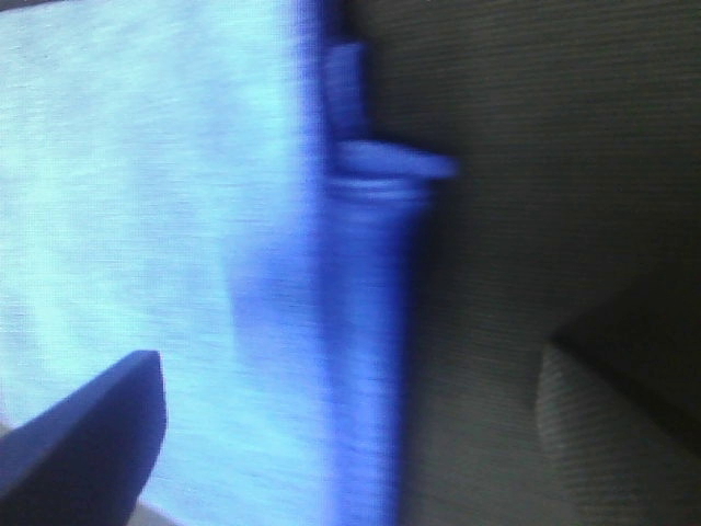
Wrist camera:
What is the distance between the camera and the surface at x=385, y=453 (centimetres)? 13.9 centimetres
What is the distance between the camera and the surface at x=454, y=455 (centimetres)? 13.8 centimetres
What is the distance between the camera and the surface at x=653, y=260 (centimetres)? 10.3 centimetres
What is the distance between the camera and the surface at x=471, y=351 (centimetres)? 12.8 centimetres
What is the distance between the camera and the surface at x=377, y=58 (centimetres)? 11.8 centimetres
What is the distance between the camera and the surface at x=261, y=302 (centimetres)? 14.1 centimetres
